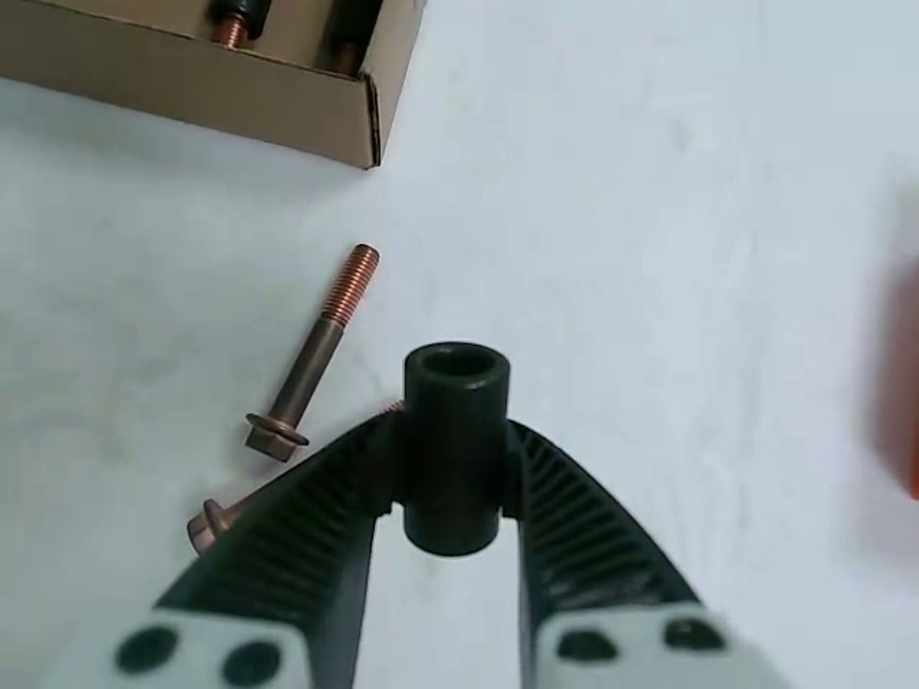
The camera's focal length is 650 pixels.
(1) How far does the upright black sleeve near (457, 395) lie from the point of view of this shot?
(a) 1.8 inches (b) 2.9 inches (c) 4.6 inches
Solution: c
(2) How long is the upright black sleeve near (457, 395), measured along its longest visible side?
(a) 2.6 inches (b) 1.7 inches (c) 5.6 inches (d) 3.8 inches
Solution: b
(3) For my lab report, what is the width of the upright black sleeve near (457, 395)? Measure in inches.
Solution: 0.8 inches
